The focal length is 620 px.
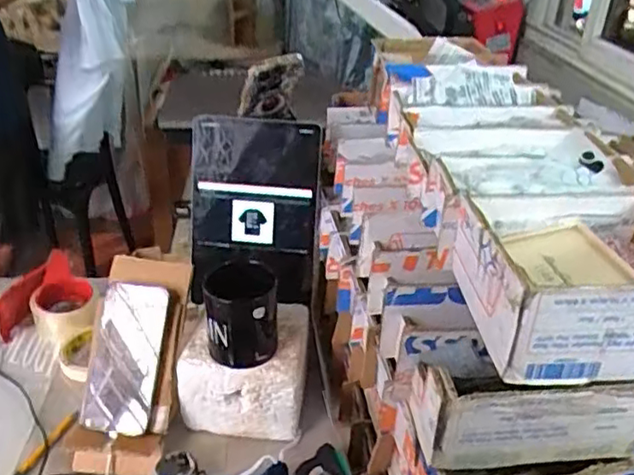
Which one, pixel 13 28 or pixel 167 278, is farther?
pixel 13 28

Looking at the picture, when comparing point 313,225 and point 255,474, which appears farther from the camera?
point 313,225

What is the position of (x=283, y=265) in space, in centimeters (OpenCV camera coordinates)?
(-4.5, 3.7, 83.8)

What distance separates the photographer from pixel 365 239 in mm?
631

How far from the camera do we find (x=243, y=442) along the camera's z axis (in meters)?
0.780

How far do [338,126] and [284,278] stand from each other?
8.67 inches

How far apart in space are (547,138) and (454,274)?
0.184m

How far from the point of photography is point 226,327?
2.303 feet

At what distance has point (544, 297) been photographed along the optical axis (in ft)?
1.226

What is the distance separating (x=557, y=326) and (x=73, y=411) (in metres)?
0.661

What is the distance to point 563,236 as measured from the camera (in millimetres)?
484

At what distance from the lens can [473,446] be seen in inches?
16.96

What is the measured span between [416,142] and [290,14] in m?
1.866

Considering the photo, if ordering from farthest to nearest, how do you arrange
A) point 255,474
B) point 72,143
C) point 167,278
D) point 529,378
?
point 72,143, point 167,278, point 255,474, point 529,378

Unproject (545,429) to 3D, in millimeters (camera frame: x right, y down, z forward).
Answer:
(157, 132, 429)

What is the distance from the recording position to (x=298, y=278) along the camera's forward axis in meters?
0.826

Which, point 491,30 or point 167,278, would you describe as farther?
point 491,30

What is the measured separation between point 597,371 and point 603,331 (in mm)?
35

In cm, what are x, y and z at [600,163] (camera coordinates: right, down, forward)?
(24.0, -6.3, 52.8)

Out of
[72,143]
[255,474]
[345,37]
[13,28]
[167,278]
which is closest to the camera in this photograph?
[255,474]

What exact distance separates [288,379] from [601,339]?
1.319 ft

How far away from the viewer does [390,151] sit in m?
0.731

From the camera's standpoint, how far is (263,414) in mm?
754
